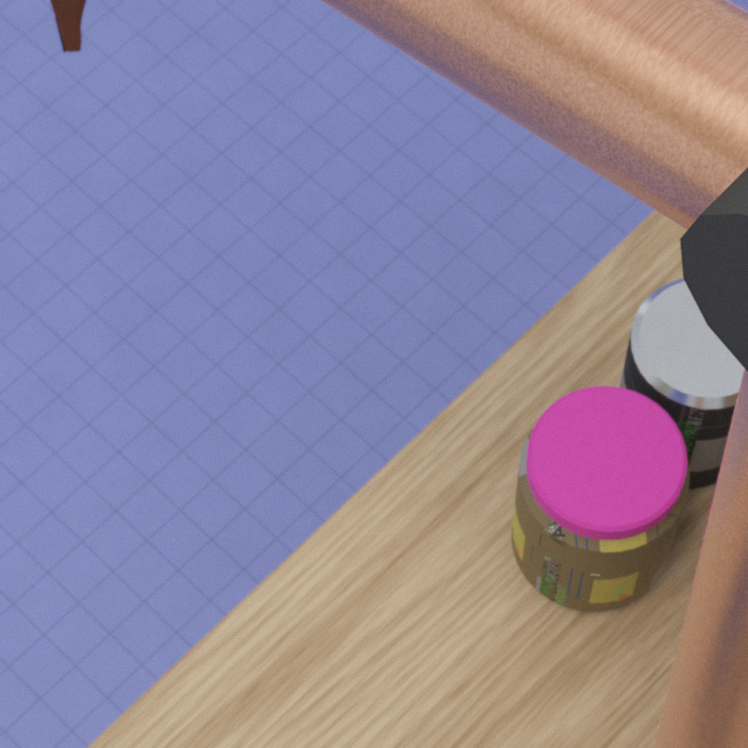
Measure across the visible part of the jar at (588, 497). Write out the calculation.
Real size ≈ 8.1 cm
Edges: (516, 489), (682, 508)
Size in the image = √((682 - 516)² + (508 - 489)²) = 167 px
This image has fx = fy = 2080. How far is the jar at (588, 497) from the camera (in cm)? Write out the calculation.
Depth = focal length · real size / size in the image = 2080 · 8.1 / 167 = 100.9 cm
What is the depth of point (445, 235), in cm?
202.2
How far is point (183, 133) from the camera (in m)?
2.079
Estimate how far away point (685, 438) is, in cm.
105.0
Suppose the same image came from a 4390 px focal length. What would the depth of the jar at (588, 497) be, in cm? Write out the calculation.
Depth = focal length · real size / size in the image = 4390 · 8.1 / 167 = 212.9 cm
